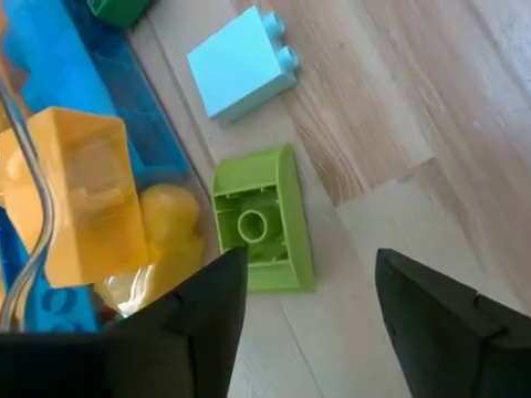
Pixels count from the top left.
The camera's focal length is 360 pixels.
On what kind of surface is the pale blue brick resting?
The pale blue brick is resting on a wood-patterned surface.
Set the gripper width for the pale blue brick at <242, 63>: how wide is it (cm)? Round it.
Around 4 cm.
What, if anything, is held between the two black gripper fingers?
Nothing is held between the gripper fingers.
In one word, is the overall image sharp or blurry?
Blurry
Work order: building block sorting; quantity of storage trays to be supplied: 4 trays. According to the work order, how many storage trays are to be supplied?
4 trays
